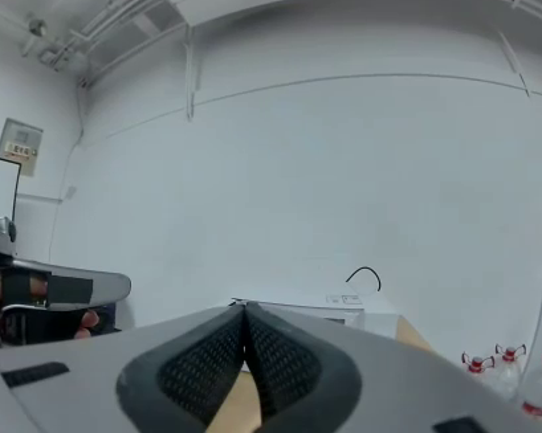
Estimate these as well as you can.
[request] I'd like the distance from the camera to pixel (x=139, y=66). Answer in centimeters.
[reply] 137.2 centimeters
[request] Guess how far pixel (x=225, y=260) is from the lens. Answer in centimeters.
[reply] 106.4 centimeters
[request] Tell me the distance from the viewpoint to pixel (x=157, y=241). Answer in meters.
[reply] 1.180 meters
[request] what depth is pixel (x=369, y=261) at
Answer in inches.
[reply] 35.6 inches
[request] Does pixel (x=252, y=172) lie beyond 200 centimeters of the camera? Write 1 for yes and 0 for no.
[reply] 0
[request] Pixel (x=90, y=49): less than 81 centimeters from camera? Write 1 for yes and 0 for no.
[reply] 0
